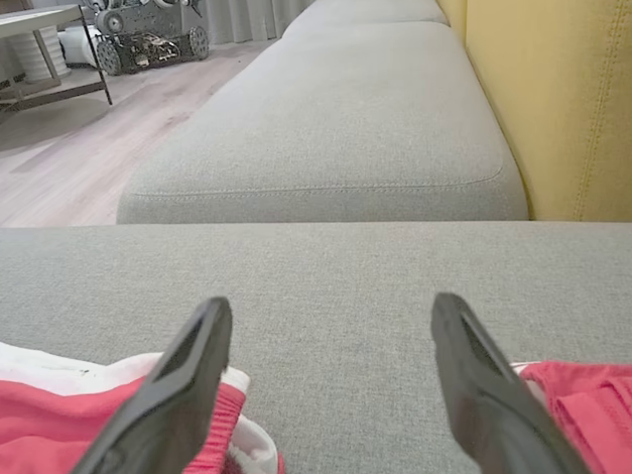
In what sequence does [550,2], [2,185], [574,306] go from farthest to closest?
[2,185] → [550,2] → [574,306]

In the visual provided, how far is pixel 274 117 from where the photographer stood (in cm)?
77.2

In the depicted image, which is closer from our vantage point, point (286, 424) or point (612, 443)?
point (612, 443)

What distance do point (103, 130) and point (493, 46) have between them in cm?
171.3

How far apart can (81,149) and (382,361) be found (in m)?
1.953

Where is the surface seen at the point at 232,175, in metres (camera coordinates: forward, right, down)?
(0.664, -0.110, -0.080)

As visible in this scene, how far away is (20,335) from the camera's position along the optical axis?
1.155ft

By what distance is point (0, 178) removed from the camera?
5.845ft

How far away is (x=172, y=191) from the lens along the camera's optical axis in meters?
0.669

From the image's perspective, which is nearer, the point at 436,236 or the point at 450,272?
the point at 450,272

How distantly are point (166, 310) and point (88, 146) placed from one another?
6.078 feet

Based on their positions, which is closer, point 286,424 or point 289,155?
point 286,424

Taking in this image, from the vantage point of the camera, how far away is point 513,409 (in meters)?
0.074

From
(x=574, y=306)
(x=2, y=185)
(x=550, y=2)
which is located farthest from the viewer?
(x=2, y=185)

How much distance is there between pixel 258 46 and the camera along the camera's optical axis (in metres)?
3.485

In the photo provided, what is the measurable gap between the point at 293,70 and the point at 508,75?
0.424 metres

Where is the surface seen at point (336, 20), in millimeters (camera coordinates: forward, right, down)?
(1733, 69, -732)

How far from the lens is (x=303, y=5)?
357.1cm

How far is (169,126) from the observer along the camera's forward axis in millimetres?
2093

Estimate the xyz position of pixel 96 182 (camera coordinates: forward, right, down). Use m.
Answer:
(1.645, -0.718, -0.178)

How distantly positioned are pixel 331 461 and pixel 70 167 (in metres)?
1.826

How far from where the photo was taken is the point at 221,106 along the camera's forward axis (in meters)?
0.896

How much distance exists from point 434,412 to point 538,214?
45.3 centimetres
